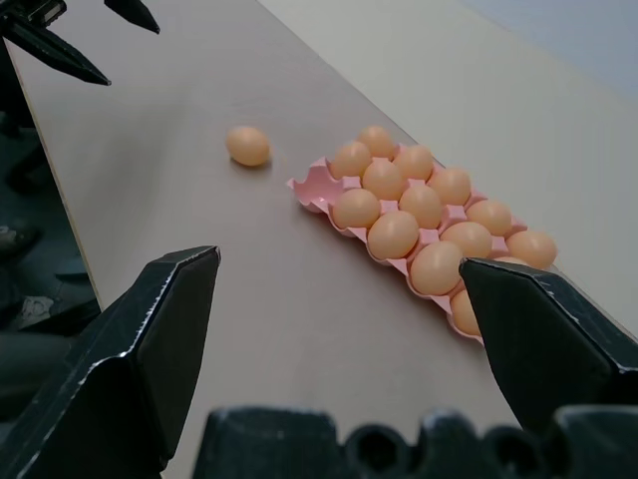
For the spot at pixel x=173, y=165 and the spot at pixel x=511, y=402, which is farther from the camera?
spot at pixel x=173, y=165
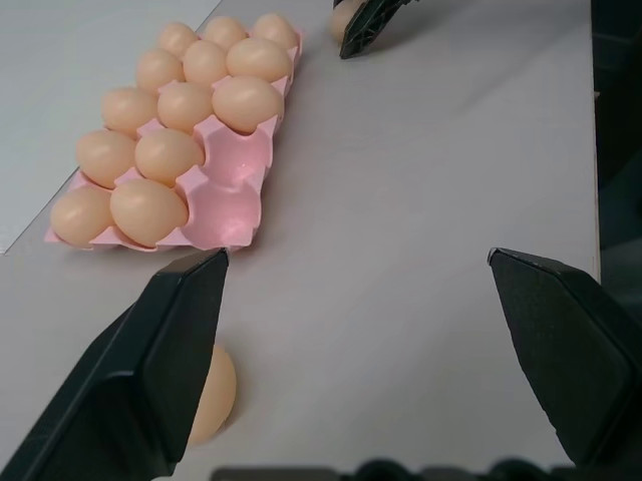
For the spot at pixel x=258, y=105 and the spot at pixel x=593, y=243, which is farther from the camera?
spot at pixel x=258, y=105
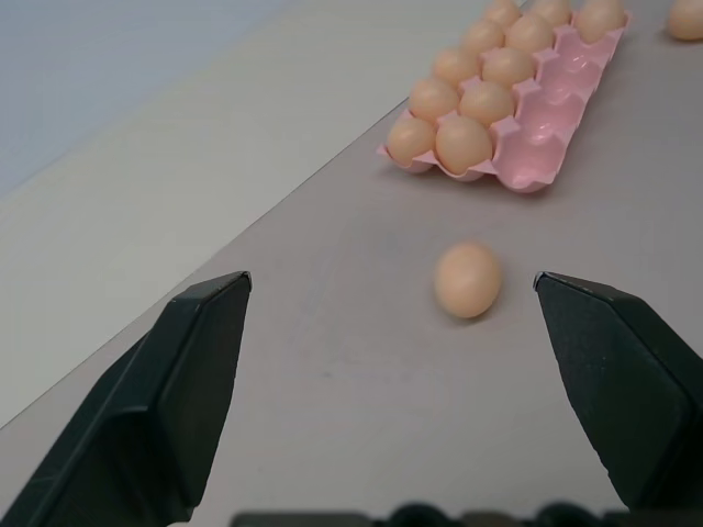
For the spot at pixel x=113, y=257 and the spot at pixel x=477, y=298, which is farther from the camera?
spot at pixel x=113, y=257
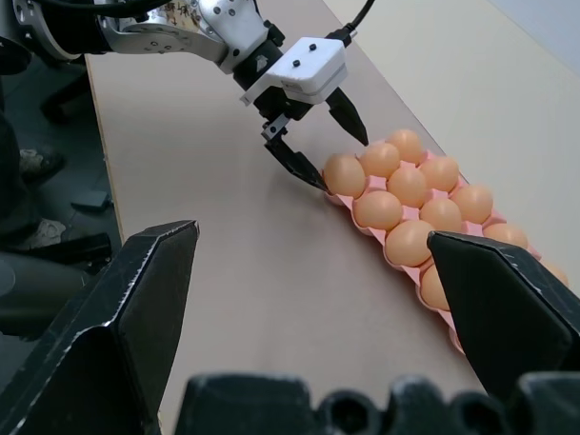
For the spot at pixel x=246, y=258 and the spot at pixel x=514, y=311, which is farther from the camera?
spot at pixel x=246, y=258
